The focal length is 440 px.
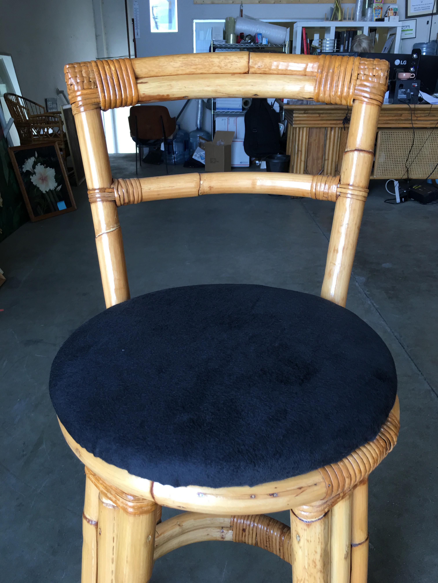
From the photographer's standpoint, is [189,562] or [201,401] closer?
[201,401]

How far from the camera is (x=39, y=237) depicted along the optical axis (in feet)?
10.4

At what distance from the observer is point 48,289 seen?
2.36 metres

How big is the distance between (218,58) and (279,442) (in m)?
0.59

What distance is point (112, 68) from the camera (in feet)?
2.24

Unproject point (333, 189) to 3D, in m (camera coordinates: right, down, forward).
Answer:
(0.19, -0.17, 0.74)

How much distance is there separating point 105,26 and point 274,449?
8.63 metres

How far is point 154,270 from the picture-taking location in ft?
8.38

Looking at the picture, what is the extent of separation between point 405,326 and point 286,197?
2400mm

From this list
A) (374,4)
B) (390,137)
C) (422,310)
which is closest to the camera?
(422,310)

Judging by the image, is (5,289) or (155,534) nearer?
(155,534)

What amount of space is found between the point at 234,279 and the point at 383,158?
2223mm

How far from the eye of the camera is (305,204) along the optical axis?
3.88 metres

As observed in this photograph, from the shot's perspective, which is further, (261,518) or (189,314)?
(261,518)

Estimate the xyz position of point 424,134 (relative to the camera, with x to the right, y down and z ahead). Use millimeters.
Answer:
(1742, -1333, 3771)

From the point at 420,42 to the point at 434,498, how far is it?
19.8 ft

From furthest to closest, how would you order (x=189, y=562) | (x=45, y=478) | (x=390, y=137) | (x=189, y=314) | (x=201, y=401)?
(x=390, y=137) > (x=45, y=478) > (x=189, y=562) > (x=189, y=314) > (x=201, y=401)

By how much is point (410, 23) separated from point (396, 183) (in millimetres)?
3159

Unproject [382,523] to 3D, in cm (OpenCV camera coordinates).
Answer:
(40, 57, 109)

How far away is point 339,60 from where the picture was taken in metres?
0.69

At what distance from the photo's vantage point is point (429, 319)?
6.52 feet

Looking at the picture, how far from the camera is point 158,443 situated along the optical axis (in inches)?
16.5

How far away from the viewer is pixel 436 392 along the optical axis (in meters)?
1.52
